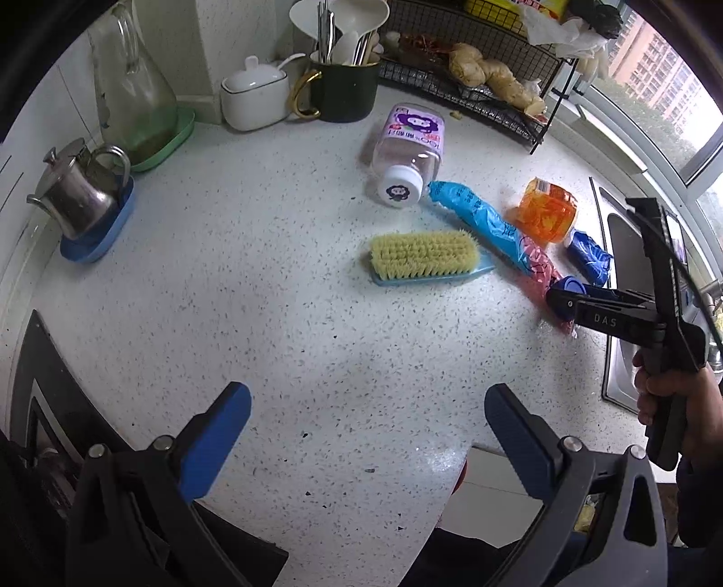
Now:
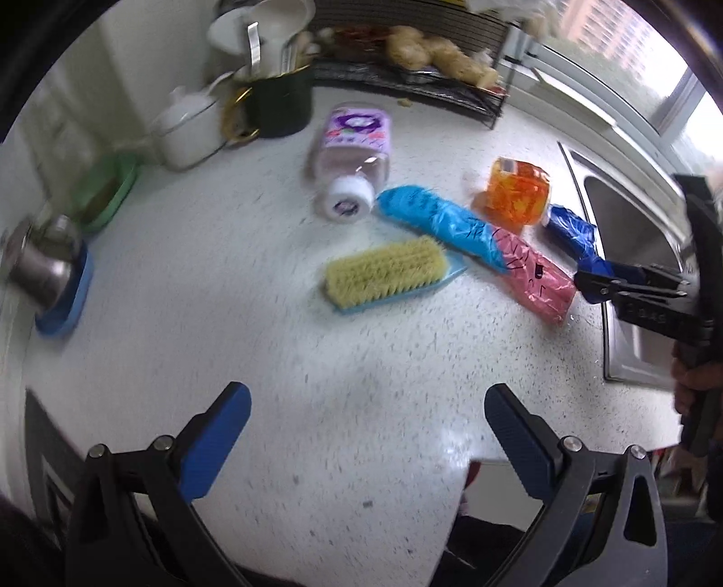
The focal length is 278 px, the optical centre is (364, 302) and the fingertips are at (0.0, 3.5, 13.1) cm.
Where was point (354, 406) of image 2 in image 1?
[376, 371]
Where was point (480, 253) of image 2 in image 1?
[509, 253]
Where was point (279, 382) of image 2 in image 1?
[307, 338]
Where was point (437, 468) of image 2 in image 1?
[441, 446]
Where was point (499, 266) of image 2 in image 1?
[524, 267]
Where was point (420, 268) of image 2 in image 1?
[455, 256]
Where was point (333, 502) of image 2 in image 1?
[336, 463]
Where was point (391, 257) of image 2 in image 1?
[431, 242]
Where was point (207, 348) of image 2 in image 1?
[241, 297]
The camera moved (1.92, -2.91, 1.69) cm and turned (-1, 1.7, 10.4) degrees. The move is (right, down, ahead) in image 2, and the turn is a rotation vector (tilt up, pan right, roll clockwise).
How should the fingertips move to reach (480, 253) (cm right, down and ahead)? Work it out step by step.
Same point in image 1: (509, 253)
Lens distortion: too large to triangulate
Depth by eye: about 23.9 cm
Right of the camera: about 10.7 cm
Down from the camera: about -4.5 cm
From the fingertips = (right, down, depth) - fingertips = (10.7, -4.5, 23.9) - (0.0, 3.5, 13.1) = (10.7, -8.0, 10.8) cm
Between the fingers? no
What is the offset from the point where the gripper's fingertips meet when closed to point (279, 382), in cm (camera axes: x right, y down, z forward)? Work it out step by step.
Same point in image 1: (307, 338)
Lens distortion: too large to triangulate
Depth by eye: about 19.7 cm
Right of the camera: about -6.5 cm
Down from the camera: about 6.1 cm
From the fingertips = (right, down, depth) - fingertips = (-6.5, 6.1, 19.7) - (0.0, 3.5, 13.1) = (-6.5, 2.6, 6.6) cm
Between the fingers? no
